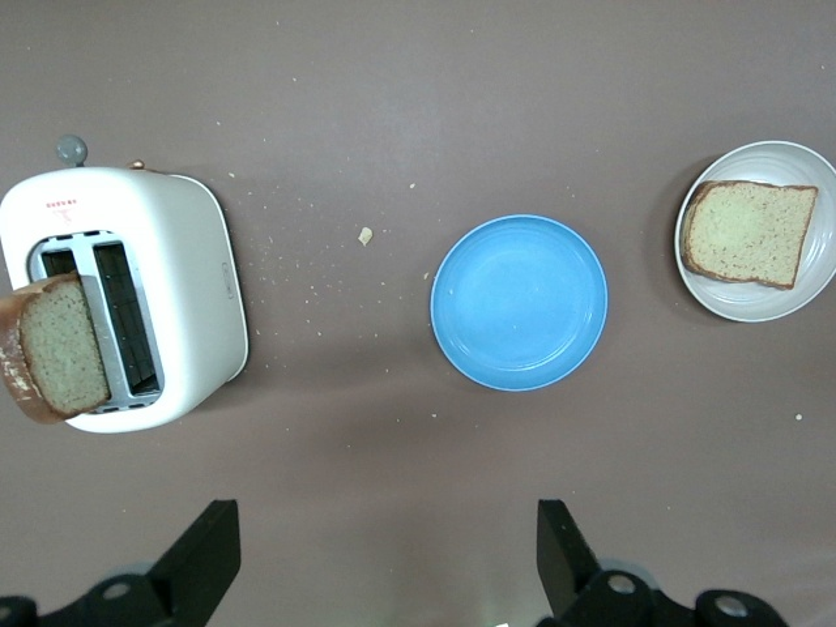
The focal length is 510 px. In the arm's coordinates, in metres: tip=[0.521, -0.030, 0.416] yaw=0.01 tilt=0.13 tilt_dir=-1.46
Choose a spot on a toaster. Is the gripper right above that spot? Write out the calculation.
Toaster: pixel (144, 235)
Where the gripper would land: (407, 294)
Gap right in the picture ≈ -0.206 m
Gap up in the picture ≈ 0.080 m
Picture right, in the arm's axes = (cos(yaw), sin(yaw)) = (cos(0.01), sin(0.01)) = (1.000, 0.010)
Picture up, in the arm's axes = (-sin(yaw), cos(yaw)) = (-0.010, 1.000)
Move = gap right * picture right + gap up * picture up = -0.206 * (1.000, 0.010) + 0.080 * (-0.010, 1.000) = (-0.207, 0.078) m
Goal = tip + move = (0.521, -0.030) + (-0.207, 0.078) = (0.314, 0.048) m
Length of the move = sqrt((-0.207)^2 + 0.078^2) = 0.221 m
Lined up (within 0.02 m)? 0.221 >= 0.02, so no
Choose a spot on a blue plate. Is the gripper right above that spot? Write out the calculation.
Blue plate: pixel (517, 303)
Where the gripper would land: (407, 294)
Gap right in the picture ≈ 0.125 m
Gap up in the picture ≈ -0.013 m
Picture right, in the arm's axes = (cos(yaw), sin(yaw)) = (cos(0.01), sin(0.01)) = (1.000, 0.010)
Picture up, in the arm's axes = (-sin(yaw), cos(yaw)) = (-0.010, 1.000)
Move = gap right * picture right + gap up * picture up = 0.125 * (1.000, 0.010) + (-0.013) * (-0.010, 1.000) = (0.125, -0.012) m
Goal = tip + move = (0.521, -0.030) + (0.125, -0.012) = (0.646, -0.042) m
Length of the move = sqrt(0.125^2 + (-0.012)^2) = 0.126 m
Lined up (within 0.02 m)? 0.126 >= 0.02, so no
